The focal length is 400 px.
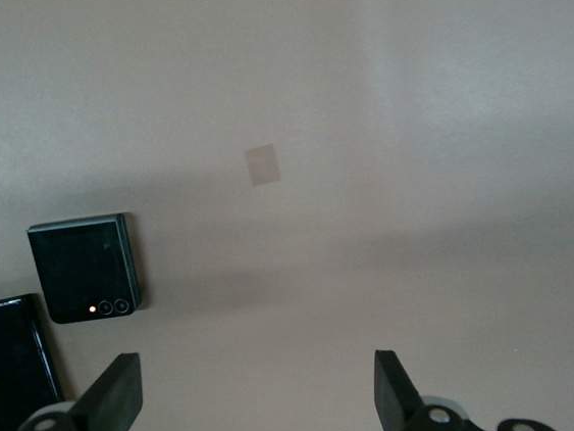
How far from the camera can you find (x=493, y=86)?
1.028ft

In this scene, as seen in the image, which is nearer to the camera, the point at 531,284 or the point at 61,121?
the point at 61,121

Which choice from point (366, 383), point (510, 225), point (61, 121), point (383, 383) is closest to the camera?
point (383, 383)

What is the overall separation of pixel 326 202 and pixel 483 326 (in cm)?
18.2

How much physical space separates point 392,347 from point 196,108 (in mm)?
263

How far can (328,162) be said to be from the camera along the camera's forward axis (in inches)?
12.58

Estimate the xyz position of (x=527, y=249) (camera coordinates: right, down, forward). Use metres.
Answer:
(0.208, 0.029, 0.341)

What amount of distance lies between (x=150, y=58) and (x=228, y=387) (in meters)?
0.28

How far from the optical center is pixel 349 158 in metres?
0.32

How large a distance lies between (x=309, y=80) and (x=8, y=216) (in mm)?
266

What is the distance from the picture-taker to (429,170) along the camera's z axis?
32.4 centimetres

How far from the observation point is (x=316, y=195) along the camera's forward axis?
32.4 cm

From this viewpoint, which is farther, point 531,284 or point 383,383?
point 531,284

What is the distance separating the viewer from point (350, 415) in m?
0.36

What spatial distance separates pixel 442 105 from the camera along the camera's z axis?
31.5cm

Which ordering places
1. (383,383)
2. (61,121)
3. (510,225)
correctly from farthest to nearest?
(510,225), (61,121), (383,383)

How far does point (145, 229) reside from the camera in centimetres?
32.5

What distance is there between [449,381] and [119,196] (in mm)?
331

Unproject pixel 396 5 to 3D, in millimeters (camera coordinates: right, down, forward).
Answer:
(83, -160, 298)

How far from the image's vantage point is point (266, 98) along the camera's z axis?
1.010ft

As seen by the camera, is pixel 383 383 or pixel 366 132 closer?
pixel 383 383

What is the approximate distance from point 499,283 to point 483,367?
8.0 centimetres

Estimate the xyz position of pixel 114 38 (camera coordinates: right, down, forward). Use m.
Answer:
(-0.130, -0.134, 0.294)
